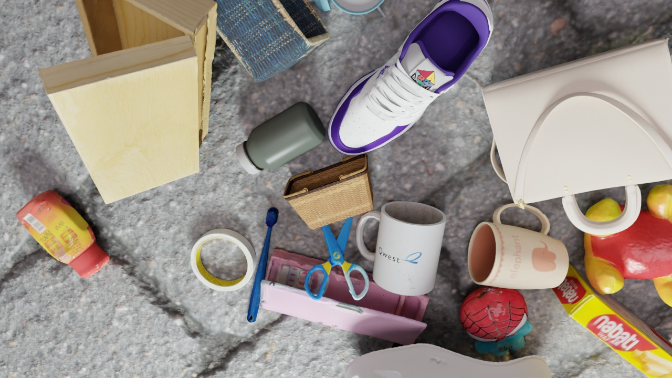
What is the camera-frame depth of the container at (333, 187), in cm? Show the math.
Edge pixels: (283, 197), (368, 170)
Real span across the view: about 11.7 cm
Apparent span = sqrt((368 - 283)^2 + (197 - 170)^2) = 89 px
Focal length: about 480 px
Distance from the camera = focal length * real span / apparent span = 480 * 11.7 / 89 = 63.1 cm
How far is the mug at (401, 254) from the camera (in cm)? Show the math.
Edge pixels: (401, 201), (402, 295)
Real span across the view: about 12.5 cm
Apparent span = sqrt((402 - 401)^2 + (295 - 201)^2) = 94 px
Distance from the camera = focal length * real span / apparent span = 480 * 12.5 / 94 = 63.8 cm
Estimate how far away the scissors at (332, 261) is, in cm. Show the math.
Edge pixels: (352, 218), (352, 297)
Real span across the view: about 10.6 cm
Apparent span = 297 - 218 = 79 px
Distance from the camera = focal length * real span / apparent span = 480 * 10.6 / 79 = 64.4 cm
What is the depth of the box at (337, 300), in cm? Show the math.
Edge pixels: (262, 281), (426, 325)
Real span across the view: about 23.7 cm
Apparent span = sqrt((426 - 262)^2 + (325 - 281)^2) = 170 px
Distance from the camera = focal length * real span / apparent span = 480 * 23.7 / 170 = 66.9 cm
